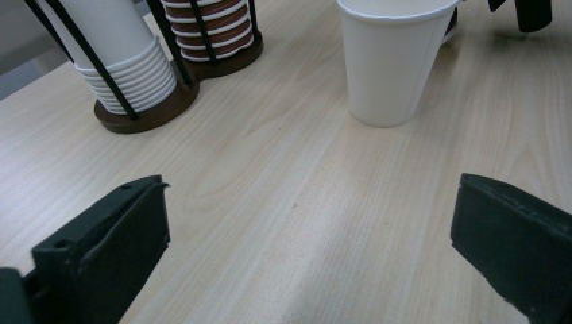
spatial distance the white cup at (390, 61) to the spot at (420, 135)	70 millimeters
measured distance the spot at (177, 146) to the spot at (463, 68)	270 millimeters
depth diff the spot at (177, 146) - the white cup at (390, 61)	71 millimeters
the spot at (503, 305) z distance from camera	141 millimeters
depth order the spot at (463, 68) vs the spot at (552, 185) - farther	The spot at (463, 68)
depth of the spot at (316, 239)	177 millimeters
